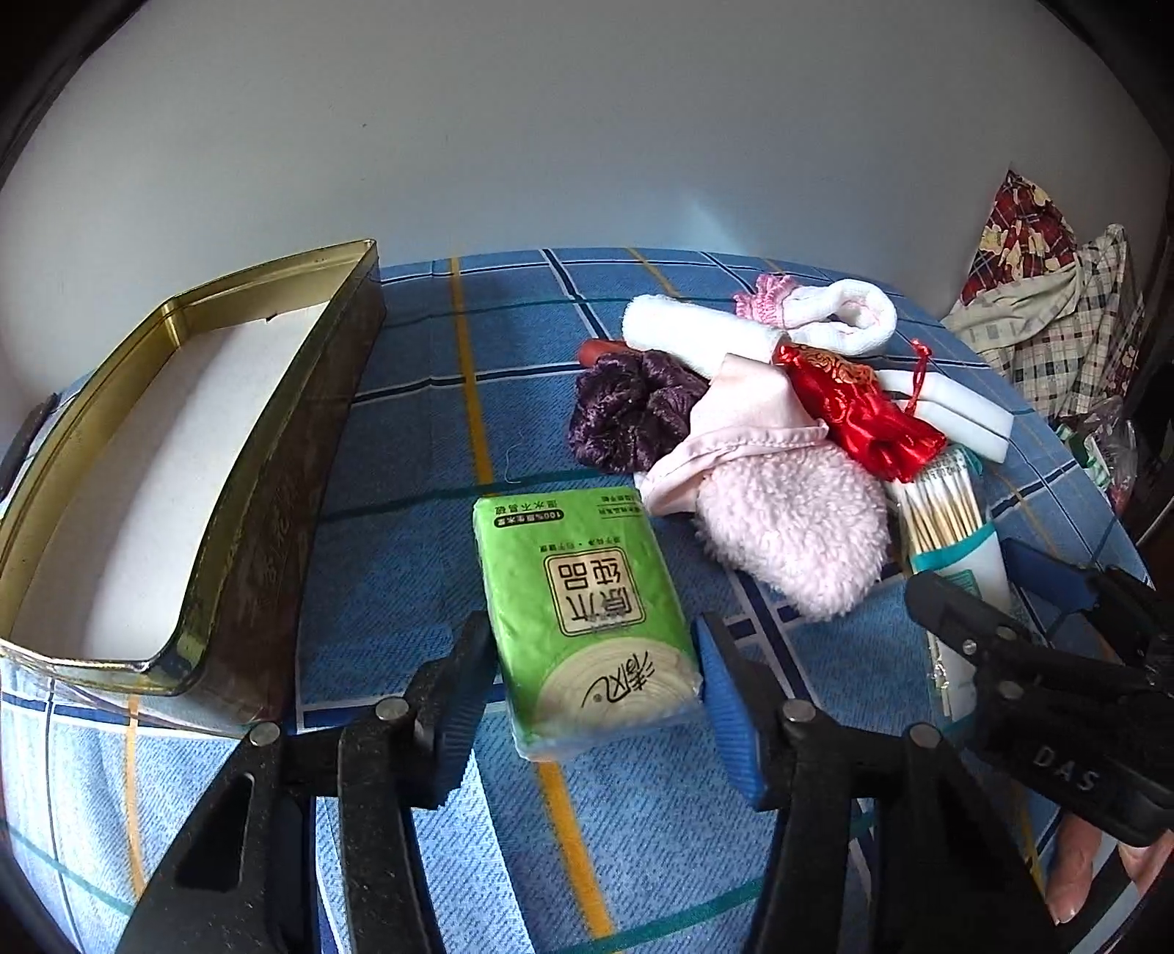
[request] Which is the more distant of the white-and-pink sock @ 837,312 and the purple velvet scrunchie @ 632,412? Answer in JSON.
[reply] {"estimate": "white-and-pink sock"}
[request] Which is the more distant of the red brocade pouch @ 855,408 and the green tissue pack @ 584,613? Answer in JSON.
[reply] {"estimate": "red brocade pouch"}
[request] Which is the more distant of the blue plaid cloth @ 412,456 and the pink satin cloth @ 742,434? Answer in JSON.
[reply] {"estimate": "blue plaid cloth"}
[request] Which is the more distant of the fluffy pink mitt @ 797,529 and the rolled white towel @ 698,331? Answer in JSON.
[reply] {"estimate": "rolled white towel"}
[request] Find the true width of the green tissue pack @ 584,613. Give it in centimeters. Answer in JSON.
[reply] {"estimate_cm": 4.5}
